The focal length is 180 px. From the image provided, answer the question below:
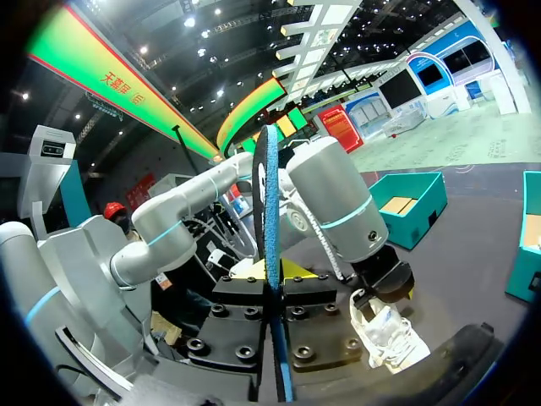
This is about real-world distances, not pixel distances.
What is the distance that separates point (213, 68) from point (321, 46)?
177.73 inches

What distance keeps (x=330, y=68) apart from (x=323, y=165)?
33.301ft

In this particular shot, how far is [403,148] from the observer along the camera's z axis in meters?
3.795

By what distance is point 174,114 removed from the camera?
18.410ft

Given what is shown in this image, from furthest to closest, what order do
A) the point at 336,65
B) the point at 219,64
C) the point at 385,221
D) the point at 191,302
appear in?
the point at 336,65 > the point at 219,64 > the point at 191,302 > the point at 385,221

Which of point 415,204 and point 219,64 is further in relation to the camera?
point 219,64

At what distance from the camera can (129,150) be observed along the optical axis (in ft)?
19.882

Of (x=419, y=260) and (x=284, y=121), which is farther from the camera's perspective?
(x=284, y=121)

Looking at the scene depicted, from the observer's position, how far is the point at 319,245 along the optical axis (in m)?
0.894

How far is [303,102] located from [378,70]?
4.932 metres

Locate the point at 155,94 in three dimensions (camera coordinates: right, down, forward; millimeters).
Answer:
(-3945, -3322, 4260)

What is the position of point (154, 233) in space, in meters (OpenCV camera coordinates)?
(-0.295, 0.094, 0.361)

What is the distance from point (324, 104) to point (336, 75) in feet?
6.089

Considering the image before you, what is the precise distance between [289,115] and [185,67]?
208.13 inches

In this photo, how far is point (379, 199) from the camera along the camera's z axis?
0.819m

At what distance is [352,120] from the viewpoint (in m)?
7.076

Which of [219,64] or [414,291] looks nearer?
[414,291]

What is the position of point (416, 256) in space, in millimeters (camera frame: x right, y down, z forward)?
(452, 198, 413)

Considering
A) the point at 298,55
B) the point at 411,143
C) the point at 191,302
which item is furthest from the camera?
the point at 298,55

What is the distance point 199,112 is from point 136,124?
300.6 cm

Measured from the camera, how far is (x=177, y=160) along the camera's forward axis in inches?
279.66

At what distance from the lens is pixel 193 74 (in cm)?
500.9

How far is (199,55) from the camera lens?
4.301 m
